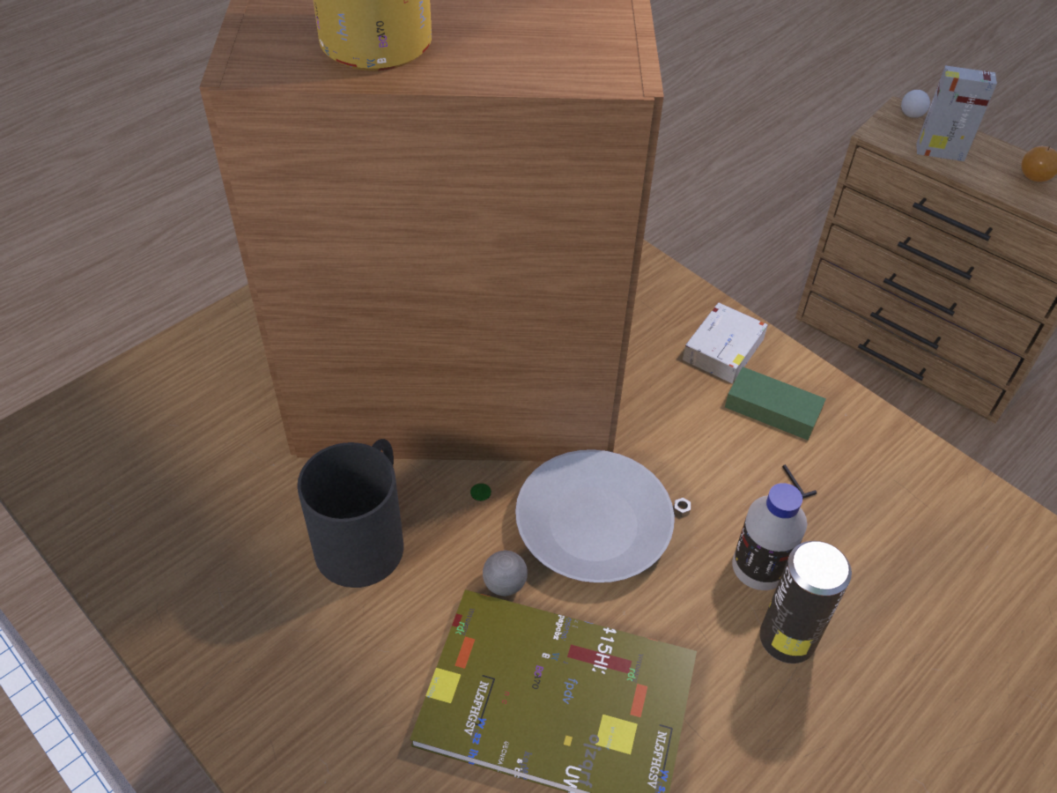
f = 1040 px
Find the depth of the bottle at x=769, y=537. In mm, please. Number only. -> 948
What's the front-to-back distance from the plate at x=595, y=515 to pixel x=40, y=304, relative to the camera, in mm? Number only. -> 1480
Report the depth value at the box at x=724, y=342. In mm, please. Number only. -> 1188
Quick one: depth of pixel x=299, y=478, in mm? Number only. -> 944
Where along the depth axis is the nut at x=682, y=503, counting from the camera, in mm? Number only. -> 1071
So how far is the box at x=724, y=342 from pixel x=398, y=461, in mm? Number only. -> 394
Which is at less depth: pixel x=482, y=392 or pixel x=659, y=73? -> pixel x=659, y=73
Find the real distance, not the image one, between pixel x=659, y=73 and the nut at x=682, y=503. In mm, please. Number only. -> 457
